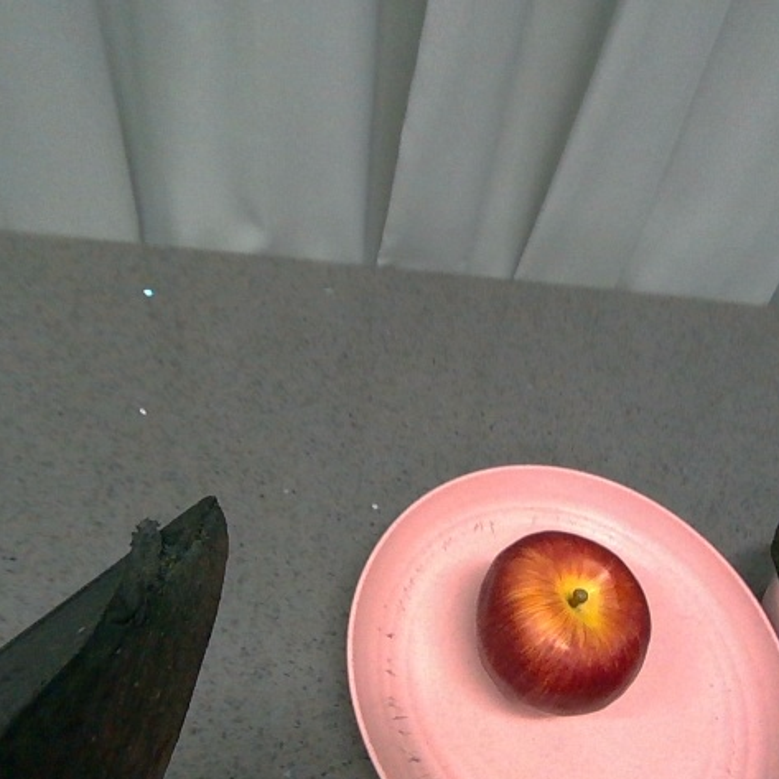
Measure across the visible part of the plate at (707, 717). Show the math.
Physical size ≈ 22.3 cm
Edges: (349, 628), (771, 628)
Size in pixels = 771 - 349 = 422 px
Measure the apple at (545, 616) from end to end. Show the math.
Physical size ≈ 7.7 cm
Edges: (479, 590), (644, 656)
Size in pixels = sqrt((644 - 479)^2 + (656 - 590)^2) = 178 px
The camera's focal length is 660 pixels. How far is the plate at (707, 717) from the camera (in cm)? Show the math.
Distance from the camera = focal length * physical size / size in pixels = 660 * 22.3 / 422 = 34.9 cm
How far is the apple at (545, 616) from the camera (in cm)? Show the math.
Distance from the camera = focal length * physical size / size in pixels = 660 * 7.7 / 178 = 28.6 cm
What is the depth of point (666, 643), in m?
0.359
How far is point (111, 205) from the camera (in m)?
0.527
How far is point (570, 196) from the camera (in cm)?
54.0
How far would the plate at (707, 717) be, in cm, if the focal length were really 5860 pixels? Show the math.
Distance from the camera = focal length * physical size / size in pixels = 5860 * 22.3 / 422 = 309.7 cm
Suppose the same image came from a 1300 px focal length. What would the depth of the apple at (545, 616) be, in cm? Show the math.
Distance from the camera = focal length * physical size / size in pixels = 1300 * 7.7 / 178 = 56.2 cm
